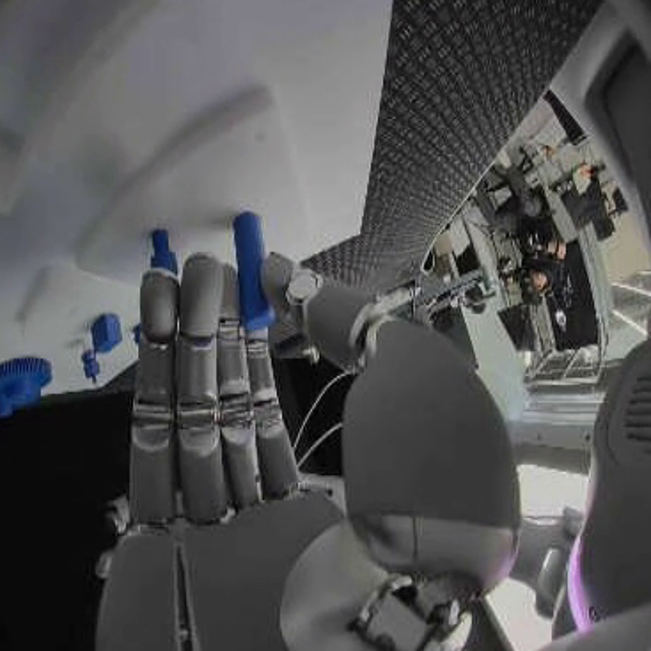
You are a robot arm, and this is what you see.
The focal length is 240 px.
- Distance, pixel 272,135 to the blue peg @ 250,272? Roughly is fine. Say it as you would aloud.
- Five centimetres.
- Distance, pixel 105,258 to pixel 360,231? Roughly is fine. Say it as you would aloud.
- Twenty-two centimetres.
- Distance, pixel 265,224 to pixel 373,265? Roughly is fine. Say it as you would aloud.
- Twenty-five centimetres.
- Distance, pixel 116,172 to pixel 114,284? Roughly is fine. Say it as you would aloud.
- Seven centimetres.
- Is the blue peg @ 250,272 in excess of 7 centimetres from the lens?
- Yes.
